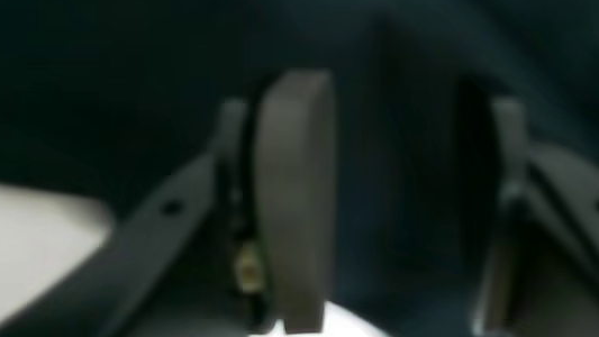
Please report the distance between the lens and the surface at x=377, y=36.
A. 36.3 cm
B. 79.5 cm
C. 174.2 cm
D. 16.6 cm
D
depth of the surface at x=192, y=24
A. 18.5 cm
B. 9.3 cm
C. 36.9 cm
A
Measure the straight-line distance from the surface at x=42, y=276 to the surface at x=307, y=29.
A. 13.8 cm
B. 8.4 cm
A
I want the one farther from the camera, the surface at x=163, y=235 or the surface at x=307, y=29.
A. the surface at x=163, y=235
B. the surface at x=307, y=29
B
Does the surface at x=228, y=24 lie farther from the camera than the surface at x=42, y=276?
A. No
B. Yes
A
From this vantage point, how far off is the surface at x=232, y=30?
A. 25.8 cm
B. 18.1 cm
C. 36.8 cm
B
